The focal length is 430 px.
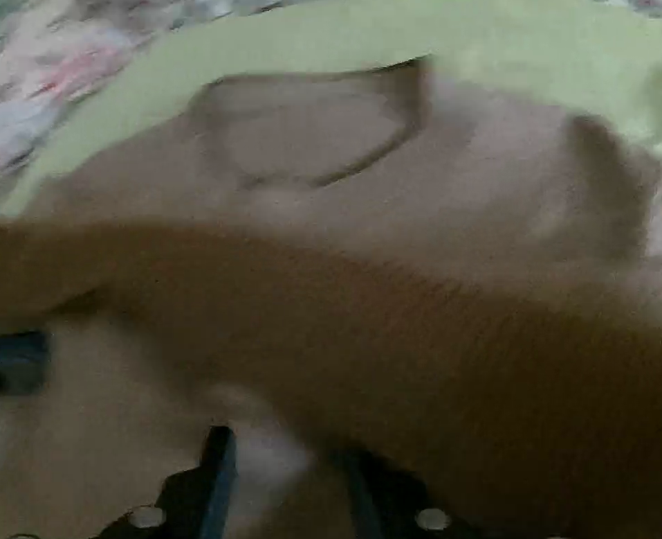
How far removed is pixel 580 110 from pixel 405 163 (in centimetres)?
9.8

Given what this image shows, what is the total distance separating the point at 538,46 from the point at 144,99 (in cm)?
32.5

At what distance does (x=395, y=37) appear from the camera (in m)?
0.249

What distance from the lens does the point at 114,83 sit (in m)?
0.406

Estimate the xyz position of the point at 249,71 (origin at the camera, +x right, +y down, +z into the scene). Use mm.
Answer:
(-58, -153, 294)

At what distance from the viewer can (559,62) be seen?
194mm

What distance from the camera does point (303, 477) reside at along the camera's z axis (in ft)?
0.392

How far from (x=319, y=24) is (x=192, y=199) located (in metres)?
0.179

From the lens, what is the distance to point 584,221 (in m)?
0.141

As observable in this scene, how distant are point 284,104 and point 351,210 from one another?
105 millimetres

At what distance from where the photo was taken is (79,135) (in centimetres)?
37.4

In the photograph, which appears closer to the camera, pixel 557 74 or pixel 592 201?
pixel 592 201

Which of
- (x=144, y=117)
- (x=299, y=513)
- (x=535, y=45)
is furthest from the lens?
(x=144, y=117)

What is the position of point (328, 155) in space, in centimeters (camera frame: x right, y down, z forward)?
(-0.1, -5.8, 21.2)

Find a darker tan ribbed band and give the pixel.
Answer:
[433, 357]

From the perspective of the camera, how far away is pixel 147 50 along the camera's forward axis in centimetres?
41.6

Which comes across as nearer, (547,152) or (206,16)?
(547,152)

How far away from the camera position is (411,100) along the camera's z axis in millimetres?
192
